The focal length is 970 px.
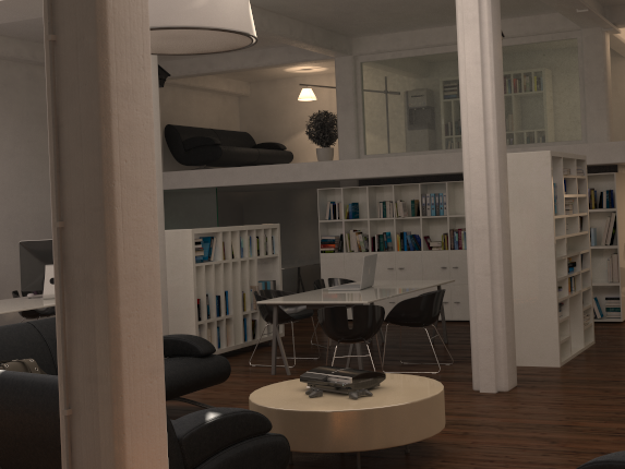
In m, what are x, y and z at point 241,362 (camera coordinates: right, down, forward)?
(-0.98, 1.79, 13.76)

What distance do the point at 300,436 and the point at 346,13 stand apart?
9984mm

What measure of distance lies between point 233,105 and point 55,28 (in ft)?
62.7

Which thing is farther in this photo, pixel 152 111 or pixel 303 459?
pixel 303 459

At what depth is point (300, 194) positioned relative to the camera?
77.0ft

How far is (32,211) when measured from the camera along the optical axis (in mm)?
18062

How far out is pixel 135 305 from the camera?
5.05 metres

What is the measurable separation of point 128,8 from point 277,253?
1056 centimetres

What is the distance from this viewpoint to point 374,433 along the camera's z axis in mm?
7356

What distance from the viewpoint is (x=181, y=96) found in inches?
871

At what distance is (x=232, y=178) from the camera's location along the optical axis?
61.0 ft

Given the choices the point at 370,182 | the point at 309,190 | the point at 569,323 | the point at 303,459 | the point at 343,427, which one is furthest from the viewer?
the point at 309,190

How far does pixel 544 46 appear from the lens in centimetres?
1666

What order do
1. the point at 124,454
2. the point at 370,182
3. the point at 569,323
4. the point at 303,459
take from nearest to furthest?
1. the point at 124,454
2. the point at 303,459
3. the point at 569,323
4. the point at 370,182

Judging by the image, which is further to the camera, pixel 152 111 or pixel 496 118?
pixel 496 118

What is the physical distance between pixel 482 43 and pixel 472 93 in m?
0.57

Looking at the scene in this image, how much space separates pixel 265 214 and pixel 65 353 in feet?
62.2

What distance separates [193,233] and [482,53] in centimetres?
502

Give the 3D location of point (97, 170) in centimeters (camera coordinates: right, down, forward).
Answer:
(-107, -32, 492)

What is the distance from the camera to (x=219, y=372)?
405 inches

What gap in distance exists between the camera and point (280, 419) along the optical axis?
753cm

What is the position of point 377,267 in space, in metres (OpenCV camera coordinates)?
(1.20, 0.61, 17.68)
